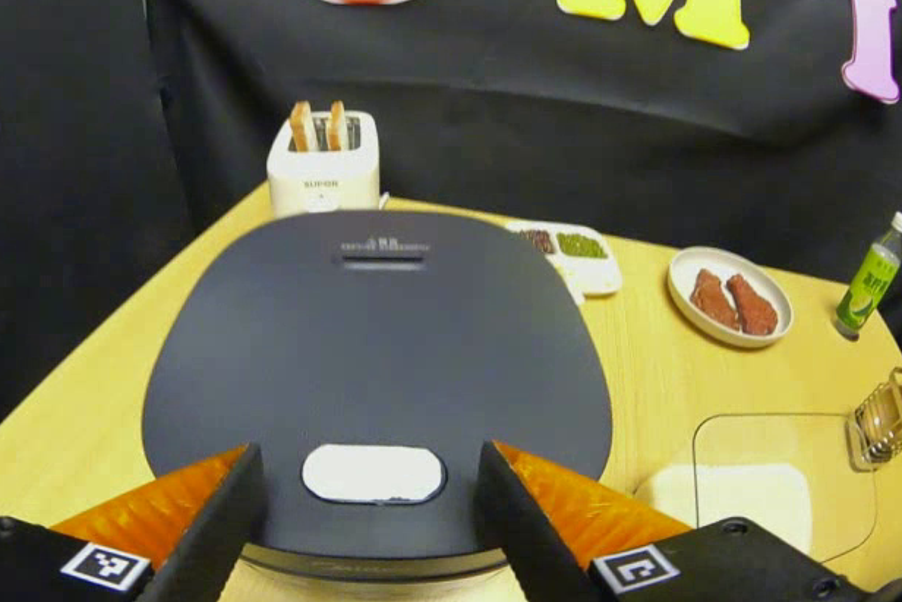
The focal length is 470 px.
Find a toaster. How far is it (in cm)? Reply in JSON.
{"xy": [324, 160], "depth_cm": 45.7}
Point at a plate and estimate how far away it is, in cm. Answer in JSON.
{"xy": [729, 296], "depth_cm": 49.2}
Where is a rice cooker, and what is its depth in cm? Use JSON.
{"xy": [379, 355], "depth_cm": 19.6}
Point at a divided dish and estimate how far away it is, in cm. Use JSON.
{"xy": [579, 249], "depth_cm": 57.6}
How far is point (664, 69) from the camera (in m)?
0.585
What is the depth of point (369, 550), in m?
0.124
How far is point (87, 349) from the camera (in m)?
0.419
